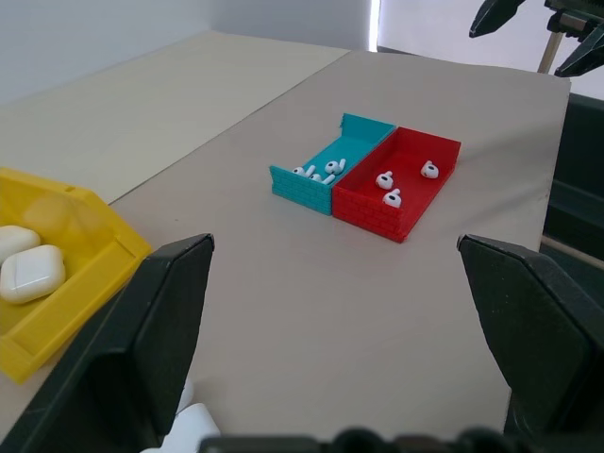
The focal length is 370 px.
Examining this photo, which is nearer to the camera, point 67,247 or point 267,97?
point 67,247

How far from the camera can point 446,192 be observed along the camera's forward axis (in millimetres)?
372

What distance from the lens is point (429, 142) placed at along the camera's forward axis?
1.312ft

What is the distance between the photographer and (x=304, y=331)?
263 mm

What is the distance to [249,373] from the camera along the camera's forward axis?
0.240m

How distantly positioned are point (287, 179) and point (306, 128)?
15.5 cm

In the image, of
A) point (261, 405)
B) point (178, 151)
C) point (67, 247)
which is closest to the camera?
point (261, 405)

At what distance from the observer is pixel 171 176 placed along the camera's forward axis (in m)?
0.421

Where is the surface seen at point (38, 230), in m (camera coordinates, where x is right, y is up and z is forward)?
(-0.242, -0.002, 0.335)

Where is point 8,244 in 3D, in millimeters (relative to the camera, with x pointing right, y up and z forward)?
(-251, -14, 313)

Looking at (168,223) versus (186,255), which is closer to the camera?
(186,255)

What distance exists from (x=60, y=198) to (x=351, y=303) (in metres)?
0.236

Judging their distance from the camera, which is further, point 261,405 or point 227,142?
point 227,142

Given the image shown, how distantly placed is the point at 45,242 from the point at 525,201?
454 mm

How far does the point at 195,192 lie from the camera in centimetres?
39.6

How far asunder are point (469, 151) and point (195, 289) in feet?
1.368

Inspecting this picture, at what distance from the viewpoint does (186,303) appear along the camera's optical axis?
3.15 inches

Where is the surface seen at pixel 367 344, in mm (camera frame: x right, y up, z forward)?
(44, -79, 251)

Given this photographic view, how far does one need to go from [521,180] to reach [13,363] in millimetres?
451

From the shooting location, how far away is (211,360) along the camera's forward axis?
0.813 feet

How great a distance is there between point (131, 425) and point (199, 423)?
0.503 feet

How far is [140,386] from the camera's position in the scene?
2.40 inches

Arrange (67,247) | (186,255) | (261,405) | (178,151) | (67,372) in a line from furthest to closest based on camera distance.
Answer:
1. (178,151)
2. (67,247)
3. (261,405)
4. (186,255)
5. (67,372)
